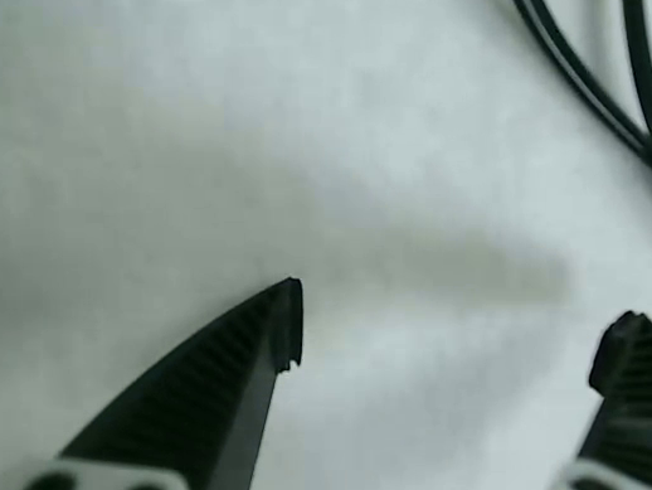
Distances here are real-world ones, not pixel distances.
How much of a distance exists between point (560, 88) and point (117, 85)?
93mm

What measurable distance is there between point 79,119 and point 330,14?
5.6 cm

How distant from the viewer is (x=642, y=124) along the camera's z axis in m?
0.122

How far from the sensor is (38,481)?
0.241 ft

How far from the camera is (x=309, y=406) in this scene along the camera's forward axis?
0.456 ft

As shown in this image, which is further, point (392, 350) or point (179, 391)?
point (392, 350)

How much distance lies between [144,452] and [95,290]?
55mm

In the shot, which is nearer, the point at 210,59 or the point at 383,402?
the point at 210,59

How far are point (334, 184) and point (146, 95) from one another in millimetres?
43

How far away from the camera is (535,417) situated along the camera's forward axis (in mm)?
143

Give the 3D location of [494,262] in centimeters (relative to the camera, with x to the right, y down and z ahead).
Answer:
(3.9, 0.4, 13.1)

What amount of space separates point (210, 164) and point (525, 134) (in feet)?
0.225

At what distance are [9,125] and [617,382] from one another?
0.127 metres

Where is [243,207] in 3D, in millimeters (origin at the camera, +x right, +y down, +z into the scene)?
(-18, -8, 124)

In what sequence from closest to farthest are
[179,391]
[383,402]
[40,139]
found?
[179,391], [40,139], [383,402]

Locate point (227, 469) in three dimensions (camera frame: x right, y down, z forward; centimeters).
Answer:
(-1.5, 3.4, 8.7)

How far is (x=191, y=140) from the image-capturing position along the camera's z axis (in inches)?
4.71

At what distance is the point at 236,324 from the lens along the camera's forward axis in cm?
11.3

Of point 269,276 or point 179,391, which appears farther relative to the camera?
point 269,276

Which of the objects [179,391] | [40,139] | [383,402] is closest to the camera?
[179,391]

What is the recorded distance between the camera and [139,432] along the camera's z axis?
0.285 ft

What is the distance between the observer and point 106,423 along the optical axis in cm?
8.8

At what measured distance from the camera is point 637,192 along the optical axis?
0.128 meters
